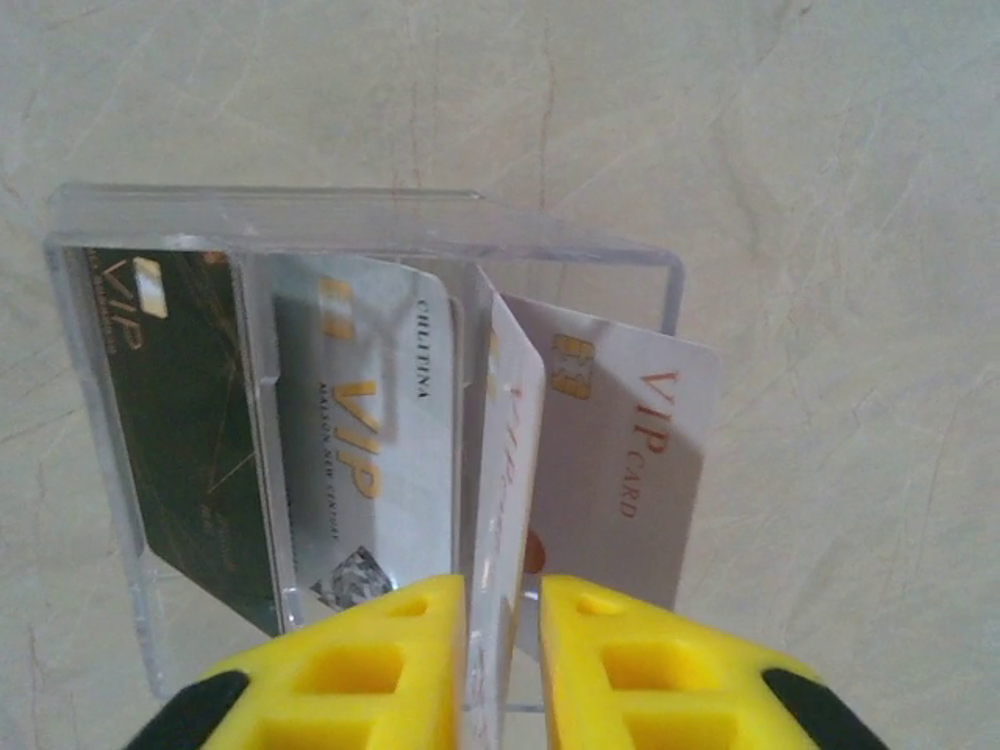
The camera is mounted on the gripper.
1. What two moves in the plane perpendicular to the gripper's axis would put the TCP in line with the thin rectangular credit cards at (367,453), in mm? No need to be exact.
27 millimetres left and 5 millimetres up to line up with the thin rectangular credit cards at (367,453).
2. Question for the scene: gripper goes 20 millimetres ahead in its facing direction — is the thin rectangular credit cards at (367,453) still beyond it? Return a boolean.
True
